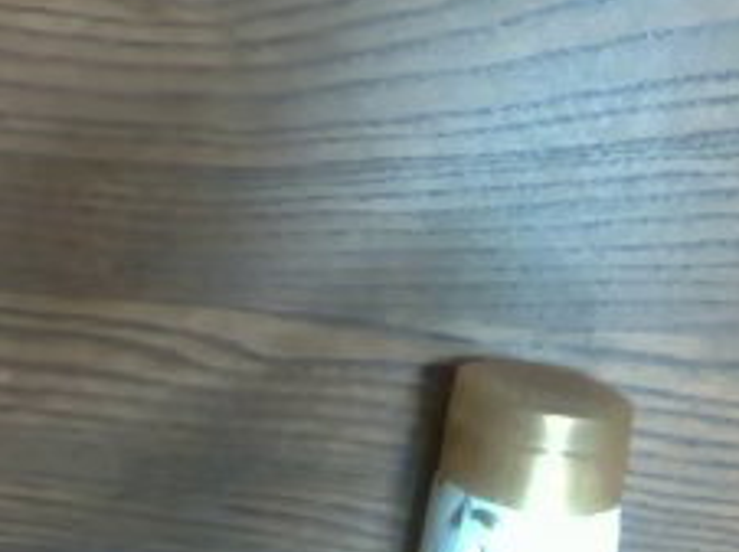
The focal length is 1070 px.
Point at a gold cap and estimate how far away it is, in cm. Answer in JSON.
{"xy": [534, 422], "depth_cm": 26.0}
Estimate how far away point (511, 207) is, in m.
0.309
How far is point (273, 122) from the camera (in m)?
0.308
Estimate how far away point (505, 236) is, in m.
0.308
